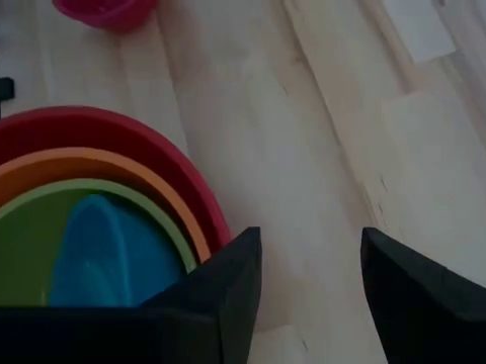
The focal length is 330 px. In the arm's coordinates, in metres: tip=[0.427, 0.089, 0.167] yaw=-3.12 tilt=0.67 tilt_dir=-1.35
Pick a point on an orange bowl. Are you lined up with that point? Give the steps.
Orange bowl: at (65, 161)
Where the gripper would land, going straight down: (323, 264)
Error right in the picture ≈ -0.171 m
Error up in the picture ≈ 0.065 m
Picture right, in the arm's axes = (cos(yaw), sin(yaw)) = (cos(-3.12), sin(-3.12)) = (-1.000, -0.022)
Picture up, in the arm's axes = (-sin(yaw), cos(yaw)) = (0.022, -1.000)
Move = error right × picture right + error up × picture up = -0.171 × (-1.000, -0.022) + 0.065 × (0.022, -1.000) = (0.172, -0.061) m
New position = tip + move = (0.427, 0.089) + (0.172, -0.061) = (0.599, 0.028) m
Length of the move = √(0.172² + (-0.061)²) = 0.182 m
Lined up (within 0.02 m)? 0.182 ≥ 0.02, so no
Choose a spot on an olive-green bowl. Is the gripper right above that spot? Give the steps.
Olive-green bowl: at (4, 252)
Where the gripper would land, going straight down: (323, 264)
Error right in the picture ≈ -0.230 m
Error up in the picture ≈ 0.005 m
Picture right, in the arm's axes = (cos(yaw), sin(yaw)) = (cos(-3.12), sin(-3.12)) = (-1.000, -0.022)
Picture up, in the arm's axes = (-sin(yaw), cos(yaw)) = (0.022, -1.000)
Move = error right × picture right + error up × picture up = -0.230 × (-1.000, -0.022) + 0.005 × (0.022, -1.000) = (0.230, 0.000) m
New position = tip + move = (0.427, 0.089) + (0.230, 0.000) = (0.657, 0.089) m
Length of the move = √(0.230² + 0.000²) = 0.230 m
Lined up (within 0.02 m)? 0.230 ≥ 0.02, so no
